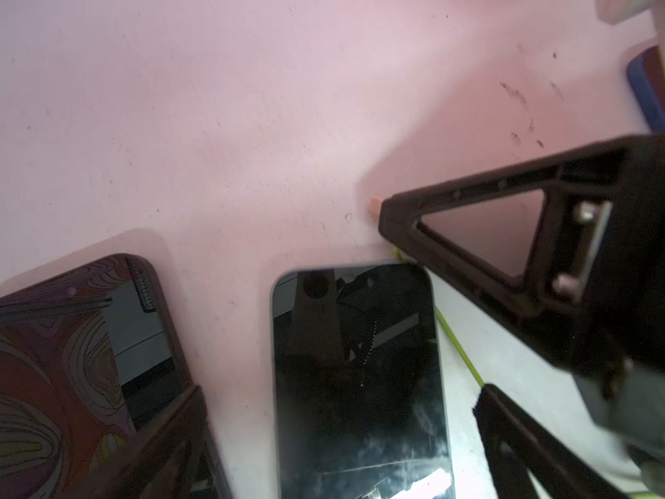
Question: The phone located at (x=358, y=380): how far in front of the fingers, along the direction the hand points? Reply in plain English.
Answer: The remaining forward travel before the fingers are even with the phone located at (x=358, y=380) is 2.1 cm.

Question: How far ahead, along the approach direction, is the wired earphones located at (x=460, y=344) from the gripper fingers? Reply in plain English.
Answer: For the fingertips to be even with the wired earphones located at (x=460, y=344), the arm must advance 3.5 cm.

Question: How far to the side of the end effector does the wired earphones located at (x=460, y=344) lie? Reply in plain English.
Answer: The off-center distance of the wired earphones located at (x=460, y=344) from the gripper centerline is 5.7 cm right.

